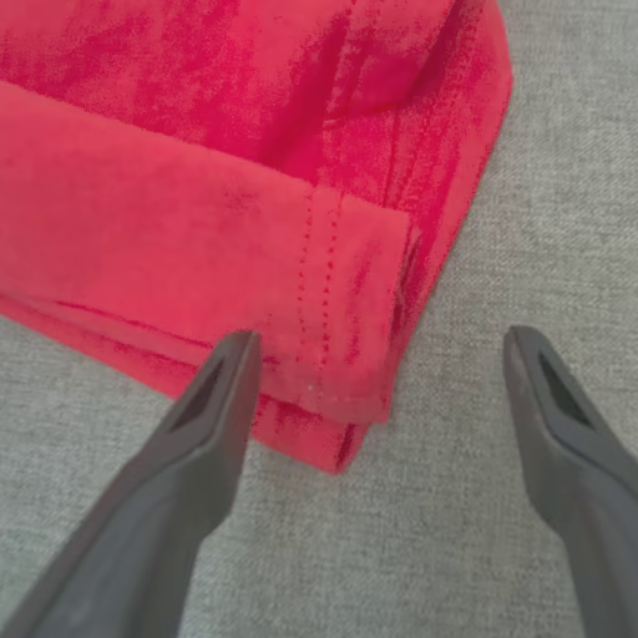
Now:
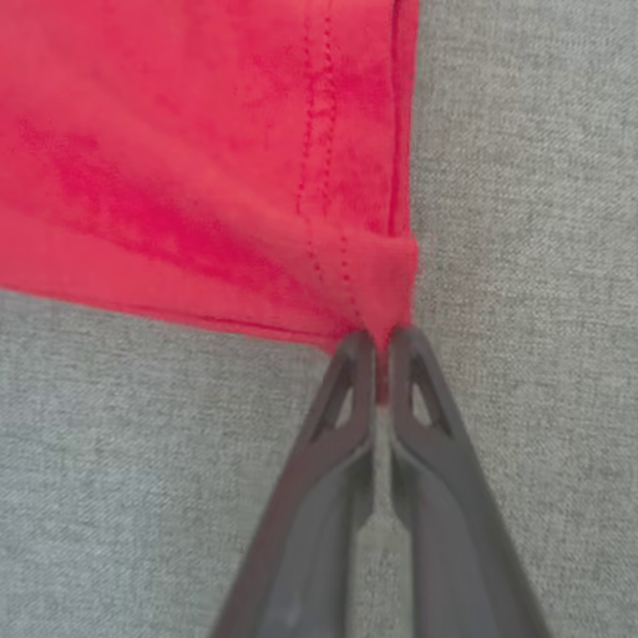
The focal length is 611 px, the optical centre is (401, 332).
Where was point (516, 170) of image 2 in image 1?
out of view
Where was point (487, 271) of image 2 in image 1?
out of view
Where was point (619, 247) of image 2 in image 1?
out of view
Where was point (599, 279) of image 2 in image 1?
out of view
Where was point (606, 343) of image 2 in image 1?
out of view
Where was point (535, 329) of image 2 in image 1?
out of view
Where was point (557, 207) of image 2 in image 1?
out of view
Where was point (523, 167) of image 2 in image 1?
out of view
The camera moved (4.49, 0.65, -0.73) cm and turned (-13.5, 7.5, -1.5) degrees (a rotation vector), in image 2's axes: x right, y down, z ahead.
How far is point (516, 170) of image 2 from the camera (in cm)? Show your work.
Match in image 1: out of view, so can't triangulate
Estimated depth ≈ 13.2 cm
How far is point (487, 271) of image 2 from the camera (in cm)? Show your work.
Match in image 1: out of view, so can't triangulate
Estimated depth ≈ 12.9 cm
